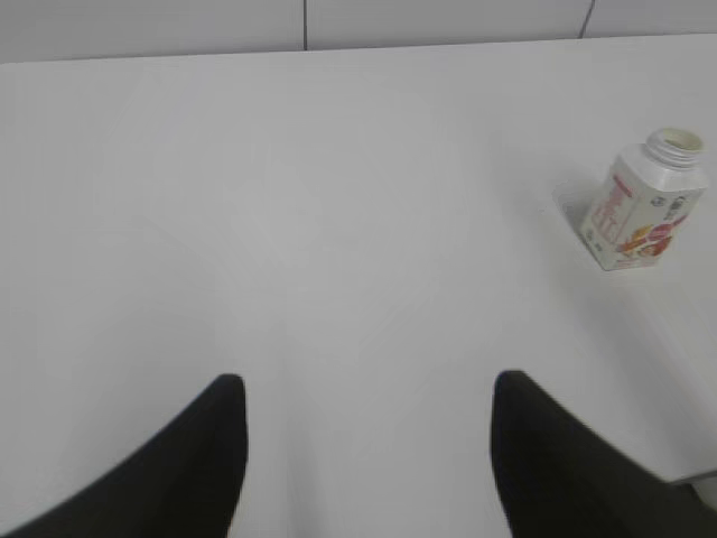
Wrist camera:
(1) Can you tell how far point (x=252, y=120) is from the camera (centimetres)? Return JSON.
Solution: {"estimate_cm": 59.2}
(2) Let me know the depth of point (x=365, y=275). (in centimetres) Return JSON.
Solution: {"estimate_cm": 45.3}
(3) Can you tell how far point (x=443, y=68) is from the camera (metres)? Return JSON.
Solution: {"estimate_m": 0.689}
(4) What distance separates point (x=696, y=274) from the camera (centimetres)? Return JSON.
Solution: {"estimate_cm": 47.4}
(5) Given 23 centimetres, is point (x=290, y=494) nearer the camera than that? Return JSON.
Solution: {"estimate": false}
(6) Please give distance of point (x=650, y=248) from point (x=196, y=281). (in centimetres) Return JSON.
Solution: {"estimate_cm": 37.0}
